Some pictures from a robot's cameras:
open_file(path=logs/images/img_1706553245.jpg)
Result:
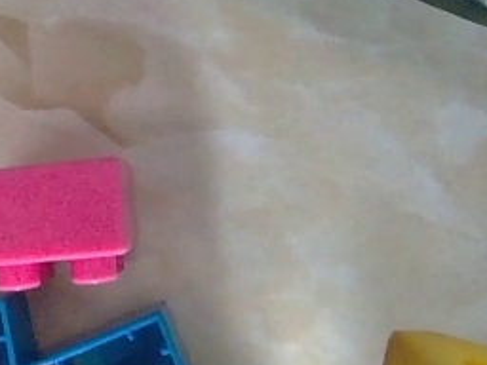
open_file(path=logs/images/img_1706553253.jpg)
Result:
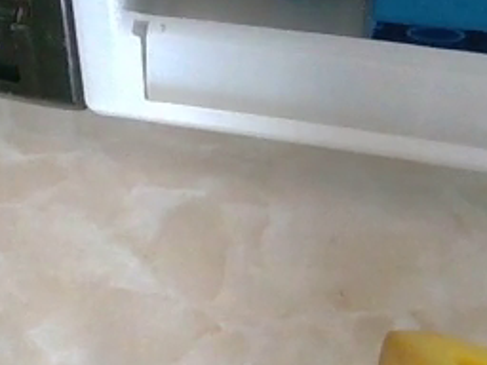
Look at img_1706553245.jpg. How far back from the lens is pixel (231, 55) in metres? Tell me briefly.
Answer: Maybe 0.181 metres.
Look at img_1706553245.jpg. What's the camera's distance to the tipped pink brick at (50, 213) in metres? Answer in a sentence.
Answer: The tipped pink brick at (50, 213) sits about 0.147 metres away.
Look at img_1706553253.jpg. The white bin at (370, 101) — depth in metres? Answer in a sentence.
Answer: That's 0.163 metres.
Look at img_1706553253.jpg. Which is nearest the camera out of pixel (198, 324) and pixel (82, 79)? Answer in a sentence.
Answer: Pixel (82, 79) is nearer the lens.
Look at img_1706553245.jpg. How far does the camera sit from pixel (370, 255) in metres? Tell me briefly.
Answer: 0.182 metres, roughly.
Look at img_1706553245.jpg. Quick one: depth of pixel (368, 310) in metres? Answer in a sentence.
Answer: Its depth is about 0.182 metres.
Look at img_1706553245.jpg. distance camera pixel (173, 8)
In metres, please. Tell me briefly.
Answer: 0.181 metres.
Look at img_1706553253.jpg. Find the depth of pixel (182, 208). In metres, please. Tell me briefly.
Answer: About 0.204 metres from the camera.
